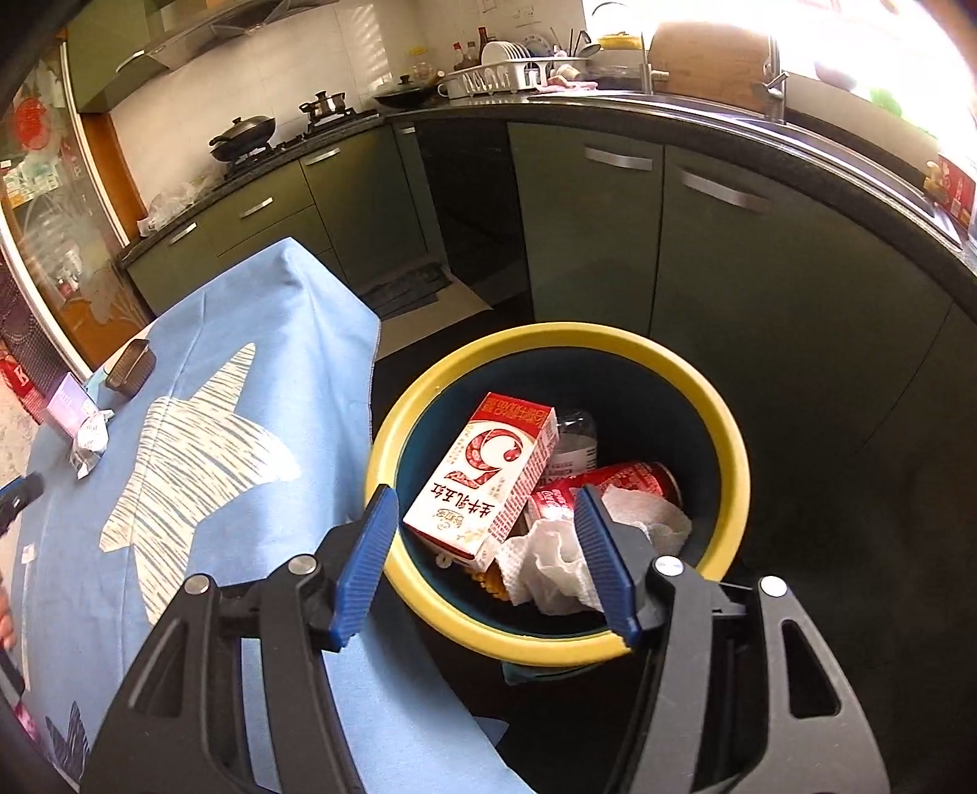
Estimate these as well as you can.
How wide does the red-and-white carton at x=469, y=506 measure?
about 2.3 inches
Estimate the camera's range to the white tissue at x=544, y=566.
about 7.9 inches
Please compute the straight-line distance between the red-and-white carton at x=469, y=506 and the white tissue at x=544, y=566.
about 2.3 inches
